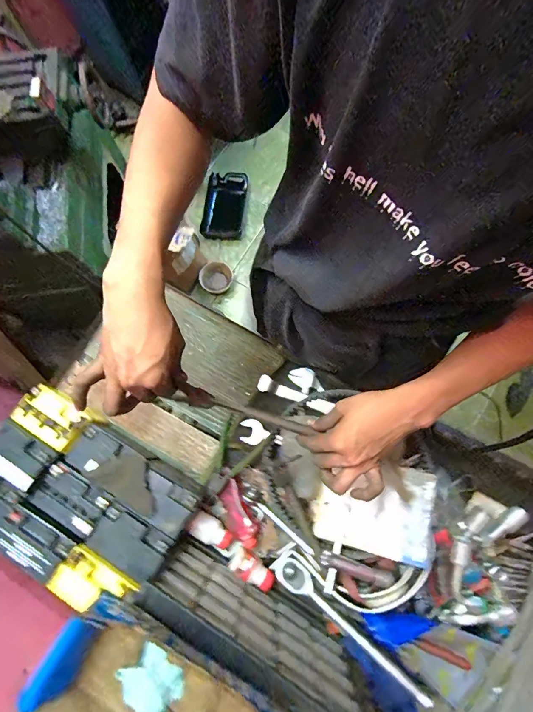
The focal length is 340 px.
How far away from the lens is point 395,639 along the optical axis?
467 mm

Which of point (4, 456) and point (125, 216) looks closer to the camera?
point (125, 216)

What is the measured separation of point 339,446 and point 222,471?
258 millimetres

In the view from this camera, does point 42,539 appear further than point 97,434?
No

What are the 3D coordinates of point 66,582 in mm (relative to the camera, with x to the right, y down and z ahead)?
(-270, 306, 460)

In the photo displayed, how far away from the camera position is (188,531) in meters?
0.540

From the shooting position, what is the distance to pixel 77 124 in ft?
3.173

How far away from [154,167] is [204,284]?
110.7 centimetres

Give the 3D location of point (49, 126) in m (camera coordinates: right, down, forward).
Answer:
(-0.584, -0.617, 0.920)

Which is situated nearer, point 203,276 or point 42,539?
point 42,539

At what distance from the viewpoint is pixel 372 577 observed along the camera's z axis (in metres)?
0.470

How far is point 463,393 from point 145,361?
357mm

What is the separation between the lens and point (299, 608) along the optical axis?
20.84 inches

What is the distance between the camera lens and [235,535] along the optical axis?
56.5 cm

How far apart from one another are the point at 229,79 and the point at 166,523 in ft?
1.769

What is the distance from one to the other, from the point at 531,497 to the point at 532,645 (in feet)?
0.688

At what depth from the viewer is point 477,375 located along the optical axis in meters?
0.384

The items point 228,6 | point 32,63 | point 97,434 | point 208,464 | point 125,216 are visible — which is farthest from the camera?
point 32,63

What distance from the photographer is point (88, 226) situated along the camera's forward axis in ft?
3.463

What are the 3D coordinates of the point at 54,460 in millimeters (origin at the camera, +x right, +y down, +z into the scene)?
(-333, 164, 536)

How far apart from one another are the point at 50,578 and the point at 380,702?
48.3 cm

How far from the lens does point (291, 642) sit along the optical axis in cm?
44.7

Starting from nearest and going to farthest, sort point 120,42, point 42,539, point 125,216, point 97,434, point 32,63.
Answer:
1. point 125,216
2. point 42,539
3. point 97,434
4. point 32,63
5. point 120,42
